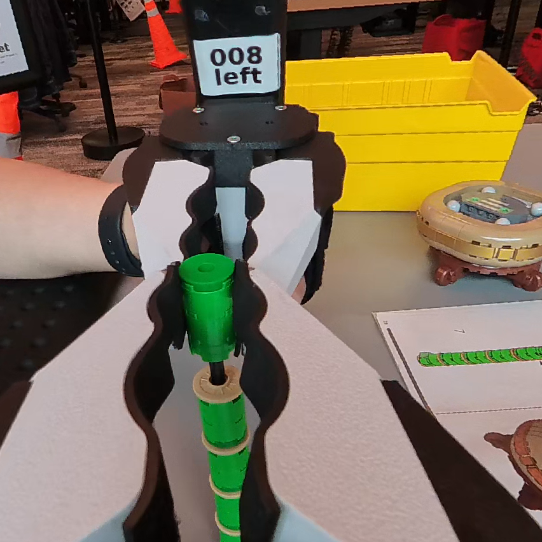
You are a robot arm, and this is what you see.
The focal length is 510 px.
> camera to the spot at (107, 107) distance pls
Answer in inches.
Approximately 107.7 in.
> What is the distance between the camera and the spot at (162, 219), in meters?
Its depth is about 0.184 m.
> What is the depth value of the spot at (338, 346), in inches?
Roughly 4.2 in from the viewpoint.
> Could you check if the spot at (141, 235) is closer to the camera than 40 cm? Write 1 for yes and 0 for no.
1
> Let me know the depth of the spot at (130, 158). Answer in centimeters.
Close to 22.8 cm.
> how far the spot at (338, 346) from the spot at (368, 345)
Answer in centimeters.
24.6 cm or so.
